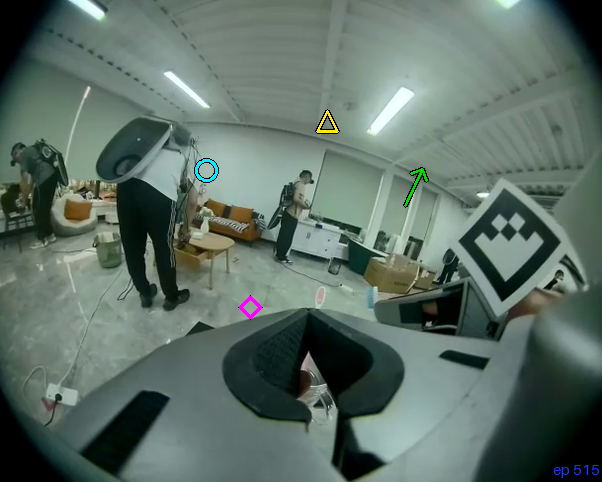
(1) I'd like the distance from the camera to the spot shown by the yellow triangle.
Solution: 243 cm
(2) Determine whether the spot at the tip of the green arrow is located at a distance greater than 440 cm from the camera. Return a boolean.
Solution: false
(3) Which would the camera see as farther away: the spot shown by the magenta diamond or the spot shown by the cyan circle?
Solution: the spot shown by the cyan circle
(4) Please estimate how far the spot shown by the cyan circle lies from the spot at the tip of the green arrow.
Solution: 532 cm
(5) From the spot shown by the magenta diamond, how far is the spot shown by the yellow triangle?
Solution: 334 cm
